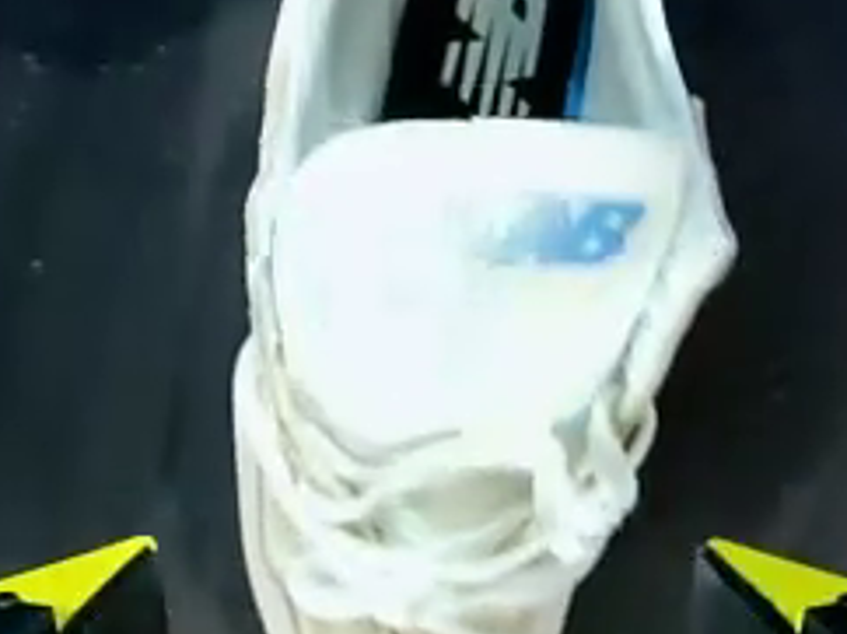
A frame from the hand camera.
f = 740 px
1. To stretch a string straight from the camera to one object, which needs the longer string, the black insole or the white shoe tongue?
the black insole
2. Moving straight at a fixed speed, which of the white shoe tongue or the black insole would take the camera fewer seconds to touch?
the white shoe tongue
